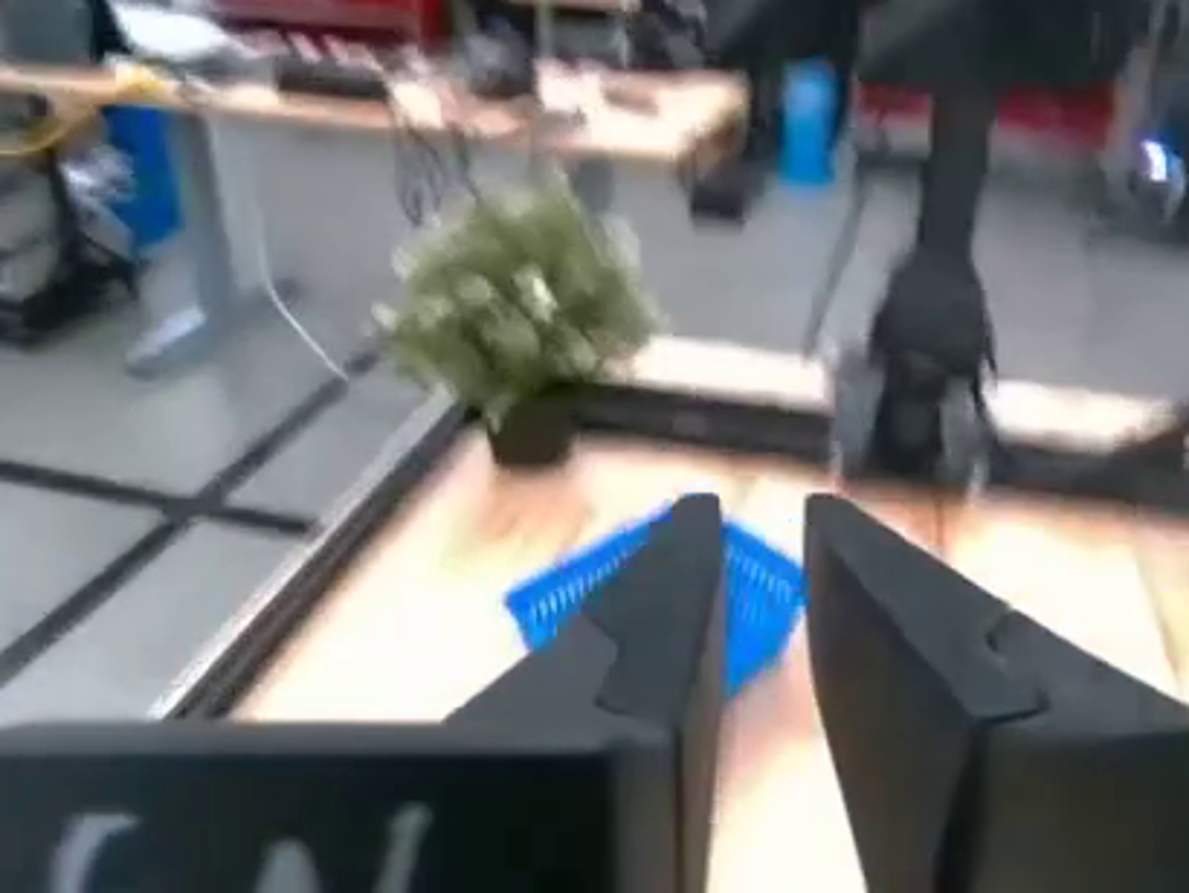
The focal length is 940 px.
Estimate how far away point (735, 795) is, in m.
0.49
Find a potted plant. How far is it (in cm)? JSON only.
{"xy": [529, 311], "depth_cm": 62.8}
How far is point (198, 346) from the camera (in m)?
2.72
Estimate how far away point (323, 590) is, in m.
0.61
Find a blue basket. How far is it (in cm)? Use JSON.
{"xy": [767, 592], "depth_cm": 57.5}
